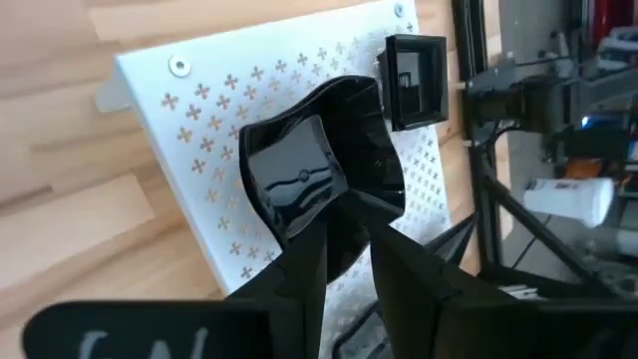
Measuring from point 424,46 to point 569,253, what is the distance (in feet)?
1.795

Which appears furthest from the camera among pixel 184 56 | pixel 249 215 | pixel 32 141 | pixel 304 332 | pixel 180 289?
pixel 180 289

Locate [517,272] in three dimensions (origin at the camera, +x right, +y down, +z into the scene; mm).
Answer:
(411, 189, 670)

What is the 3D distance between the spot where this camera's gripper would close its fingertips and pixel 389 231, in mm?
17

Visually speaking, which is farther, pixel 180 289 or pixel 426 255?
pixel 180 289

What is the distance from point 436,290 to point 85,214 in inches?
10.48

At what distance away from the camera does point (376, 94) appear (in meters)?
0.175

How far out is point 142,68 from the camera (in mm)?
137

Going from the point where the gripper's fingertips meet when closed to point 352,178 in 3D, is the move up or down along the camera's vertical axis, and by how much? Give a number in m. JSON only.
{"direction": "up", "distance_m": 0.022}

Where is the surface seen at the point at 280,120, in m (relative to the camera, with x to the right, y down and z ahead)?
(-0.018, -0.027, 0.139)

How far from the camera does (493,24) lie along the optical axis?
631mm

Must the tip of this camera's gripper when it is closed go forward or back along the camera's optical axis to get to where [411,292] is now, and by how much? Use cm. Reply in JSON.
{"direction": "back", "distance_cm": 3.8}

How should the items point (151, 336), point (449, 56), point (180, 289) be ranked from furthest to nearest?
1. point (449, 56)
2. point (180, 289)
3. point (151, 336)

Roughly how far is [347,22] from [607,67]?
3886 millimetres

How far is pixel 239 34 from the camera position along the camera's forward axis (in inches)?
6.44

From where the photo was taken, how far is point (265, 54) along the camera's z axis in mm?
174

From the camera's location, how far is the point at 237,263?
175mm

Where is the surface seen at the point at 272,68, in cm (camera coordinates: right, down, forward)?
(-2.7, -6.3, 17.7)

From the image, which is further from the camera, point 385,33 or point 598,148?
point 598,148

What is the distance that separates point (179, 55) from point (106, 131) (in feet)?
0.459

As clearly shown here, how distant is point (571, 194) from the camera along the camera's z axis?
298.2cm

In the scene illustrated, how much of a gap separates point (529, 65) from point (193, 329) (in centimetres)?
373.4

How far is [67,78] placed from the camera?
0.737ft

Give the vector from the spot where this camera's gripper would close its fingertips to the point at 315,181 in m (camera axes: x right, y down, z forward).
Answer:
(-0.014, -0.019, 0.079)

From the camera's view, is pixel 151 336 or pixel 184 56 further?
pixel 184 56

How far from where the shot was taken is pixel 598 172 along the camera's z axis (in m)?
3.403

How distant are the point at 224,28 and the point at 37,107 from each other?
158 mm
